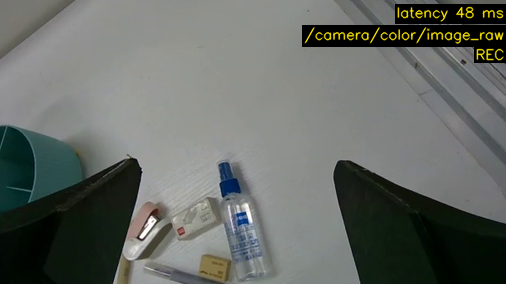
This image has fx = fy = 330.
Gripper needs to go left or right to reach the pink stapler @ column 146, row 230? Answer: Hmm, left.
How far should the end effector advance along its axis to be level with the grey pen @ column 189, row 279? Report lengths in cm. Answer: Close to 2.5 cm.
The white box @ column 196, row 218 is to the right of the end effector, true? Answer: no
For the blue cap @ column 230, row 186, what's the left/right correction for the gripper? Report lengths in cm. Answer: My estimate is 0.6 cm to the left.
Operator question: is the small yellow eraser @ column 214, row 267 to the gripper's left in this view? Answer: yes
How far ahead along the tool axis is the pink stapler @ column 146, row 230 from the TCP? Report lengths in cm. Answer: I'd say 7.6 cm.
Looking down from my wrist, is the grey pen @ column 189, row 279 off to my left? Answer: yes
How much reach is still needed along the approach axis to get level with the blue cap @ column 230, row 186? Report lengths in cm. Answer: The blue cap @ column 230, row 186 is 10.7 cm ahead.
